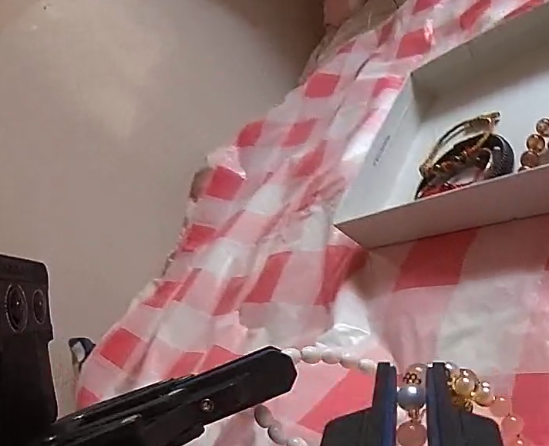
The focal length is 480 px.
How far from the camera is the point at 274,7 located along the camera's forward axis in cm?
120.6

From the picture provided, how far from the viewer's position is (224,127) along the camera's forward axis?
1079 millimetres

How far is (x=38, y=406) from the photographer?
0.20 meters

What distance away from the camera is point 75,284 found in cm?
87.0

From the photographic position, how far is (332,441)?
3.40 inches

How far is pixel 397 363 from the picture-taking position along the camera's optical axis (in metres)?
0.25

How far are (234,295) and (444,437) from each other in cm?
48.8

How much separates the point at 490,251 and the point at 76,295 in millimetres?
816

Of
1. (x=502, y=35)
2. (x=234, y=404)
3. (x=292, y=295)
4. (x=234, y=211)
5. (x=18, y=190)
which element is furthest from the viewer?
(x=18, y=190)

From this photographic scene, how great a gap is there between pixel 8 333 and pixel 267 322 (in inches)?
10.66

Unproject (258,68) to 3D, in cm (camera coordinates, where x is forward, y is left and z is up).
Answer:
(114.6, 5.4, 38.2)

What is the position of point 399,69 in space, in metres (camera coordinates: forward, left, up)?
(0.648, -0.171, 0.226)

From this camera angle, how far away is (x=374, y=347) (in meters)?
0.28

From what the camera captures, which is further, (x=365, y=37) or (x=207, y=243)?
(x=365, y=37)

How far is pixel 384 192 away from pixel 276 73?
858mm

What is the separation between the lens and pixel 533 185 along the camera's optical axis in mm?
212

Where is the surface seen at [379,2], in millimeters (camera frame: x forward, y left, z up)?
(953, -203, 489)

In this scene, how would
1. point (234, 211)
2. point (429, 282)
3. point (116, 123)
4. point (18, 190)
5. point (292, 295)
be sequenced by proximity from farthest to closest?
point (116, 123) > point (18, 190) > point (234, 211) > point (292, 295) > point (429, 282)

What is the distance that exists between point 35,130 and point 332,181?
718 millimetres

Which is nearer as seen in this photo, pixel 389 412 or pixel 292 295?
pixel 389 412

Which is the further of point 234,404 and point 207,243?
point 207,243

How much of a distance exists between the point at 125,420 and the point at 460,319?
17.1 cm

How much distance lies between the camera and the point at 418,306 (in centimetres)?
26.5
